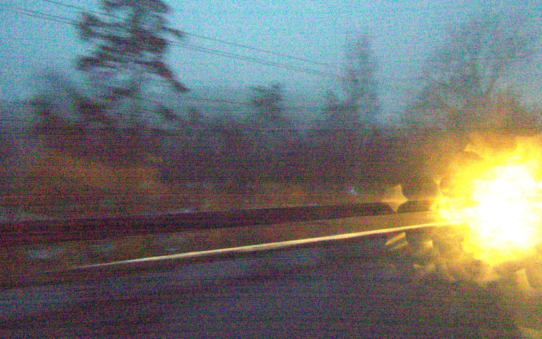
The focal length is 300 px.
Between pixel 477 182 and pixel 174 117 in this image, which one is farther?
pixel 477 182

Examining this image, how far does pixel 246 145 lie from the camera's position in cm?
3406

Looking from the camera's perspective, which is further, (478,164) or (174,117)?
(478,164)

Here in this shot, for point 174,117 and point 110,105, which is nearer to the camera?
point 110,105

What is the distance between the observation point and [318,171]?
1880 inches

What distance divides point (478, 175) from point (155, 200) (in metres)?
42.0

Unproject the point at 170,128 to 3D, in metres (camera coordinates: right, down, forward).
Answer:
(-9.80, -3.86, 29.22)

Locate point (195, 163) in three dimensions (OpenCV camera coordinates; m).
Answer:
(-14.31, -0.99, 56.64)

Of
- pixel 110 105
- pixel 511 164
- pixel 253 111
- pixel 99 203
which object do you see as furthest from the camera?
pixel 511 164

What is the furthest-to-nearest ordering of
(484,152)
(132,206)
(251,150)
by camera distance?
(484,152) → (251,150) → (132,206)

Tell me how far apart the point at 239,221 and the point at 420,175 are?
3711cm

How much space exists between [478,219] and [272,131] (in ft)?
71.0

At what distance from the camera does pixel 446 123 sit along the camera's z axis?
18510 millimetres

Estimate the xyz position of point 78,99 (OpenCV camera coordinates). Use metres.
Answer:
(-15.61, -5.42, 24.32)

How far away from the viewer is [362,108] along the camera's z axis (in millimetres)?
35599

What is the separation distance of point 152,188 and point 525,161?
65504 mm

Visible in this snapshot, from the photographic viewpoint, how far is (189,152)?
55.3 metres

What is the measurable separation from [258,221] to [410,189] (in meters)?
28.2

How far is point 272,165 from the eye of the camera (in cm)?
3014

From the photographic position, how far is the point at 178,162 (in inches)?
1981

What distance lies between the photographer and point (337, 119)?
1732 inches

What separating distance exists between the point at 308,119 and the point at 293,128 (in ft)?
64.2

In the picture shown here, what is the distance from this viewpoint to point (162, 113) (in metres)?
30.1
